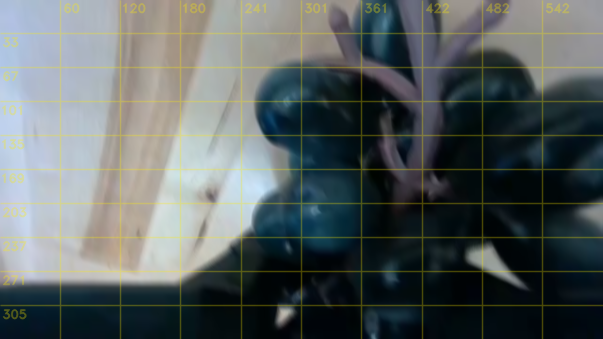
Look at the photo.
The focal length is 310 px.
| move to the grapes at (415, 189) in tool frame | 15 mm to the right; 28 mm up; 34 mm back. |
